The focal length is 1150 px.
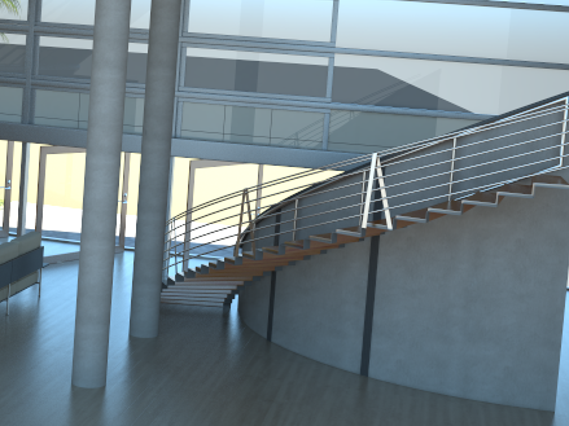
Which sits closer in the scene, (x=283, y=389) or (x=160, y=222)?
(x=283, y=389)

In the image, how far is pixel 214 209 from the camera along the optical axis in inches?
739

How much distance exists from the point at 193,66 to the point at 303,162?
7.74ft

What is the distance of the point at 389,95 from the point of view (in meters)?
18.1

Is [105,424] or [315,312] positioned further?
[315,312]

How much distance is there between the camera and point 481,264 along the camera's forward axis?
13132mm

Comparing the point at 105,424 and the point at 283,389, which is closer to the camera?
the point at 105,424

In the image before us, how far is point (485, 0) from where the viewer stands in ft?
58.6

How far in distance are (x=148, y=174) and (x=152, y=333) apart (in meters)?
2.06

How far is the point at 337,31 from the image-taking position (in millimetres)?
18006

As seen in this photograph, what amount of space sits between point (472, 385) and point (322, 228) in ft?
8.45

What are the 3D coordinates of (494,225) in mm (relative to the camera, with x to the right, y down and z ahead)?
(2339, 136, 13041)

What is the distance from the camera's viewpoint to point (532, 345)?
13.1 meters

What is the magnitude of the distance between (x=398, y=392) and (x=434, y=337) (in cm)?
76

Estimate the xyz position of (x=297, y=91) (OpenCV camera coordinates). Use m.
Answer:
(0.20, -1.93, 18.18)

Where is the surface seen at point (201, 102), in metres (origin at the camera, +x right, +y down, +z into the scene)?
(-1.33, -1.77, 18.34)

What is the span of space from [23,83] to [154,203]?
214 inches

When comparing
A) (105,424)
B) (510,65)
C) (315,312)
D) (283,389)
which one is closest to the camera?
(105,424)

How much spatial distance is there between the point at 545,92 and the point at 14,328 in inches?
353

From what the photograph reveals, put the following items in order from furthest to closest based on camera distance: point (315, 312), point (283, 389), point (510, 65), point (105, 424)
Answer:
1. point (510, 65)
2. point (315, 312)
3. point (283, 389)
4. point (105, 424)

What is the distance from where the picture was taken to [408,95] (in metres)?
18.1

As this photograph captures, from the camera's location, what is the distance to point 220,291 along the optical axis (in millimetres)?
15970

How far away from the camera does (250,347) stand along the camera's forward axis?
14.8 meters
